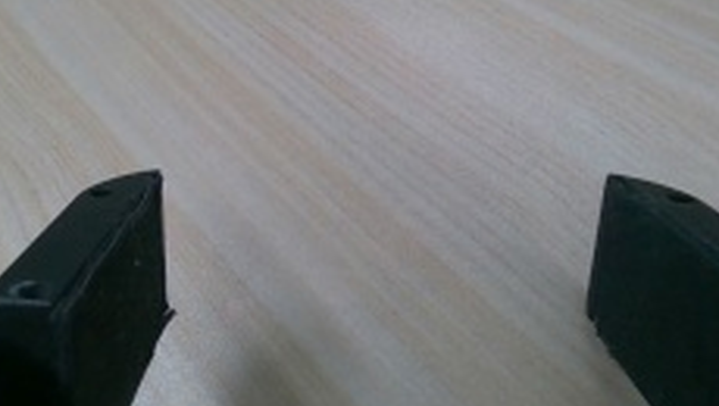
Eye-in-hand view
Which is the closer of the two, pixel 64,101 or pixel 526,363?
pixel 526,363
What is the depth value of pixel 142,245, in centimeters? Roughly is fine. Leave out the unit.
8
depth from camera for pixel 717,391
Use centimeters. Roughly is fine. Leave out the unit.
7
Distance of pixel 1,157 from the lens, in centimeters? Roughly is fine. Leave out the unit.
15
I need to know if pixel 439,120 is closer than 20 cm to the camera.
yes
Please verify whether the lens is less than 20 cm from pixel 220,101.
yes
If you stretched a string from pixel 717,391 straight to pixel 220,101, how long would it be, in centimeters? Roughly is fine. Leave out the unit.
11
